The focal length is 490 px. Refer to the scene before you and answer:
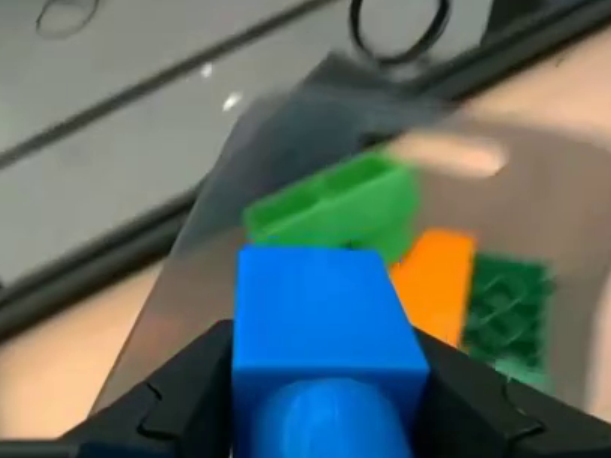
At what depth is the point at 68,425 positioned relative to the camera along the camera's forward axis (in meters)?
0.21

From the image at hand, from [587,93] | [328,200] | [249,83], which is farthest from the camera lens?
[249,83]

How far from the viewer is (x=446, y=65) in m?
0.28

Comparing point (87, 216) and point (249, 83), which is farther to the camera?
point (249, 83)

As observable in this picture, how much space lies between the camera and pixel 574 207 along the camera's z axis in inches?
7.53

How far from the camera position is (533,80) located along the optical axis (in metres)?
0.29

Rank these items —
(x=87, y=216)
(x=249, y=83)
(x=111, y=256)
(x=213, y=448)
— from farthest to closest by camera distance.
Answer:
(x=249, y=83) > (x=87, y=216) > (x=111, y=256) > (x=213, y=448)

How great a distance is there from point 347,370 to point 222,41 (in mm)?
1762

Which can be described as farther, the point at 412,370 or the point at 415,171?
the point at 415,171

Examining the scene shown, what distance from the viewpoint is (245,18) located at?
172.3cm

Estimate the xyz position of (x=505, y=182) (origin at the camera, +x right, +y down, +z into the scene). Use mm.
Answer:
(74, -17, 190)

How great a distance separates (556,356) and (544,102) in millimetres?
142

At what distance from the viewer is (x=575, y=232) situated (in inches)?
7.72

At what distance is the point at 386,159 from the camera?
18.5cm

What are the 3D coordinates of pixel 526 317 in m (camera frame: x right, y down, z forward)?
(0.086, 0.035, 0.198)

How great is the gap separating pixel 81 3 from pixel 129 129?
0.76 metres

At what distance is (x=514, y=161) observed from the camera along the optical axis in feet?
0.61

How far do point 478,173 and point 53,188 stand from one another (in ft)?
4.96

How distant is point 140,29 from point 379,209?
1854 mm

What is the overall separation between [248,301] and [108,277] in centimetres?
17.2

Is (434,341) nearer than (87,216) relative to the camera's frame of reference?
Yes

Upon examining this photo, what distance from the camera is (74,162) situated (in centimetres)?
147.7

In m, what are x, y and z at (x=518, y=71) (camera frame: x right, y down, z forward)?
(0.121, -0.090, 0.294)
